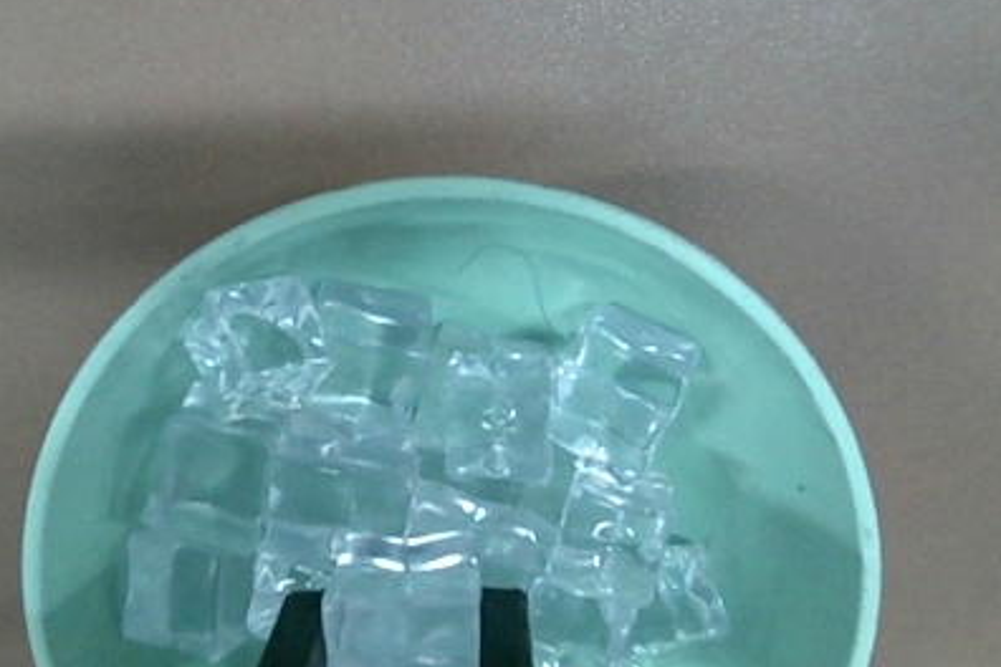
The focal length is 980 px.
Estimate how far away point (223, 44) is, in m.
0.189
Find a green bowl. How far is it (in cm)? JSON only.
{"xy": [516, 258], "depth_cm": 18.1}
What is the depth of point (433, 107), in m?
0.192
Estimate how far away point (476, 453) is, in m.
0.182
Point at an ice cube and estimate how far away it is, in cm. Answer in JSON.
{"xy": [623, 375], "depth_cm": 18.1}
